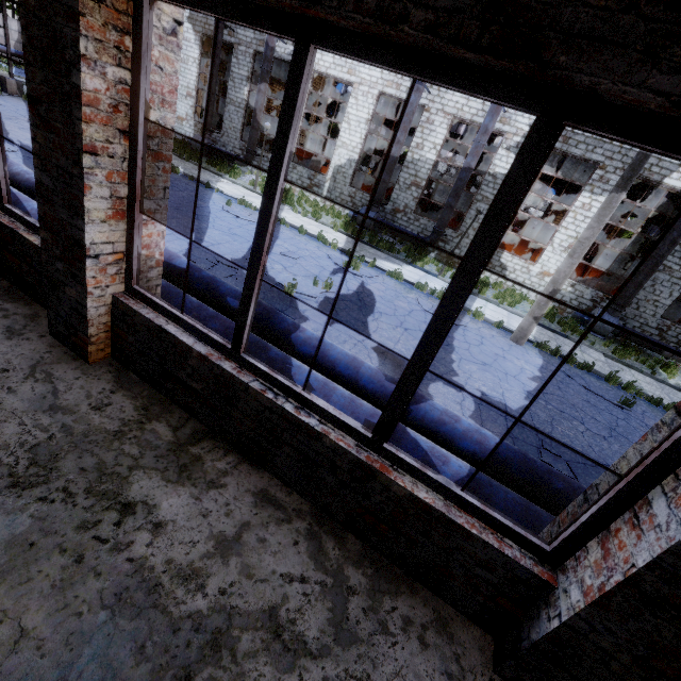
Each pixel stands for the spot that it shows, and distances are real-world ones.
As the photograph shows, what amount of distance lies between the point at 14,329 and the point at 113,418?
4.97 ft

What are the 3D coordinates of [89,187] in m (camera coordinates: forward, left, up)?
(2.45, 1.80, 1.10)

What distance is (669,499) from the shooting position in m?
1.59

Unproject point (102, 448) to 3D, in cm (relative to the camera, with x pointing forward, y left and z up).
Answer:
(253, 177, -80)

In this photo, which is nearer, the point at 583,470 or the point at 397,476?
the point at 397,476

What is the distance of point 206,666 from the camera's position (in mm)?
1742

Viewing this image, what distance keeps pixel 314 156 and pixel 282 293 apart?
67.0 feet

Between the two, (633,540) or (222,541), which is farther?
(222,541)

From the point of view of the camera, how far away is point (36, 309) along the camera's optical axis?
11.7 ft

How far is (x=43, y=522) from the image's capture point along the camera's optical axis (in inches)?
79.7

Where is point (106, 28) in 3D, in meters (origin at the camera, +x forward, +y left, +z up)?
(2.10, 1.44, 1.93)

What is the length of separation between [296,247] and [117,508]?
1150cm

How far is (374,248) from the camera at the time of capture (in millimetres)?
16938

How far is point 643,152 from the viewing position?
8961 mm

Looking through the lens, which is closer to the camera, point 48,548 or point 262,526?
point 48,548

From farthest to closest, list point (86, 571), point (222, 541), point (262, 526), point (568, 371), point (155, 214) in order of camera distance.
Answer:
1. point (568, 371)
2. point (155, 214)
3. point (262, 526)
4. point (222, 541)
5. point (86, 571)

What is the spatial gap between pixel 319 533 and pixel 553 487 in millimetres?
2895

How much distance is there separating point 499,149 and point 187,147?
2021cm

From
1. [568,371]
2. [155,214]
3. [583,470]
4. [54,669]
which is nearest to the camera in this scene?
[54,669]

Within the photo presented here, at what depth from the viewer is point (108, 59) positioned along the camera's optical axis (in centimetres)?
218

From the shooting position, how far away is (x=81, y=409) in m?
2.74

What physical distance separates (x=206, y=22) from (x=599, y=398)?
3019 centimetres

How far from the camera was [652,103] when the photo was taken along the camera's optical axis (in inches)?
48.6
